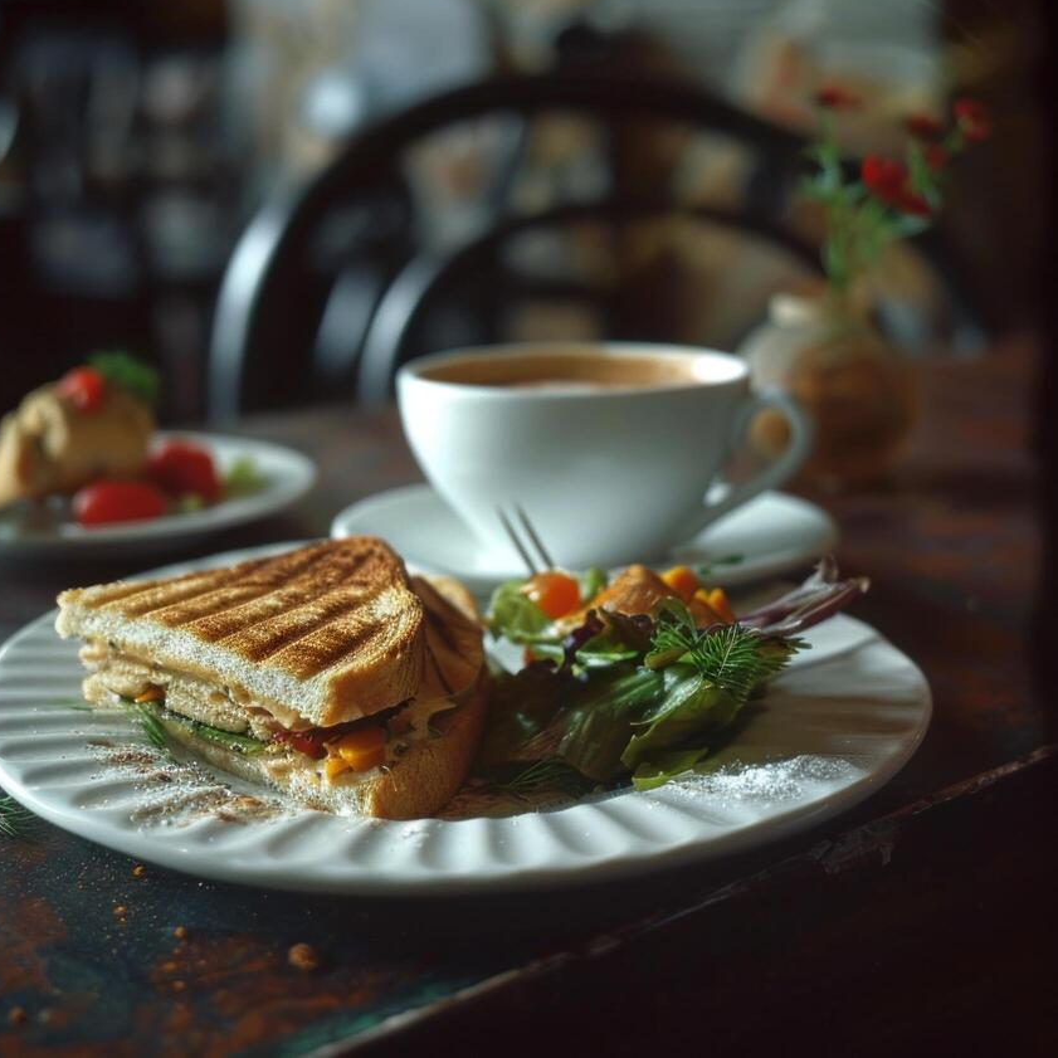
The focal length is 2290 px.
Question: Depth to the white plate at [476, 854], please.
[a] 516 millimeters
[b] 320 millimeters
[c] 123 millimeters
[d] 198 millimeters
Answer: [a]

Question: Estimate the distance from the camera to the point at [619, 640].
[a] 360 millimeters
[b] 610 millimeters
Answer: [b]

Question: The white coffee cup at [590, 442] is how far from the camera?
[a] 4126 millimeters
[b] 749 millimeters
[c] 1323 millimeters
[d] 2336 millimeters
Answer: [b]

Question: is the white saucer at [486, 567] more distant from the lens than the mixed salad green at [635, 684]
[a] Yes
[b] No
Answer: [a]

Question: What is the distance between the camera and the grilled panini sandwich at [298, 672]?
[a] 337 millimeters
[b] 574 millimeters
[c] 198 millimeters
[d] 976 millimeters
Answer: [b]

